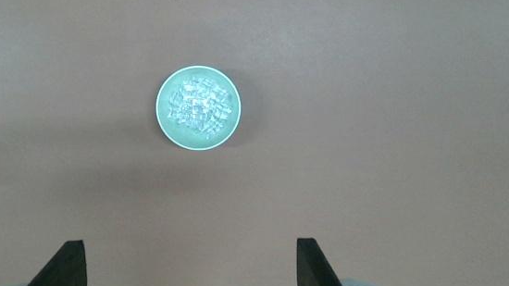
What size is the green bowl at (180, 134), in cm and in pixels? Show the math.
True size: about 13.6 cm
Edges: (155, 108), (240, 108)
Size in pixels = 240 - 155 = 85 px
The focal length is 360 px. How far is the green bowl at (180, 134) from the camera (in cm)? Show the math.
Distance from the camera = focal length * true size / size in pixels = 360 * 13.6 / 85 = 57.6 cm
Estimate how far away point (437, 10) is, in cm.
59.2
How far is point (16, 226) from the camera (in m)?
0.65
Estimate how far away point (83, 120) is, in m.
0.63
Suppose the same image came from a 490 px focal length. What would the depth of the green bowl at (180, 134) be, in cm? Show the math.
Distance from the camera = focal length * true size / size in pixels = 490 * 13.6 / 85 = 78.4 cm
